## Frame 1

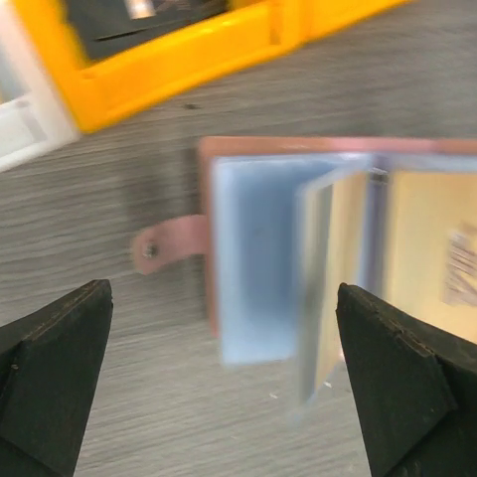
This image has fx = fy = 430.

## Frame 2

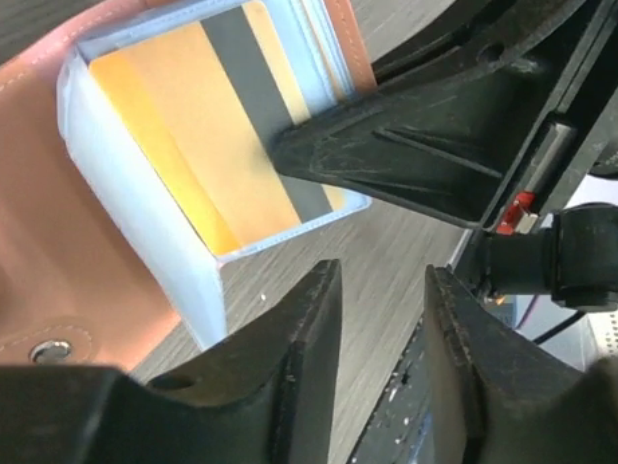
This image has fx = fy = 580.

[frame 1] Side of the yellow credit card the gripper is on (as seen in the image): left
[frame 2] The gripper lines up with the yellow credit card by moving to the left.
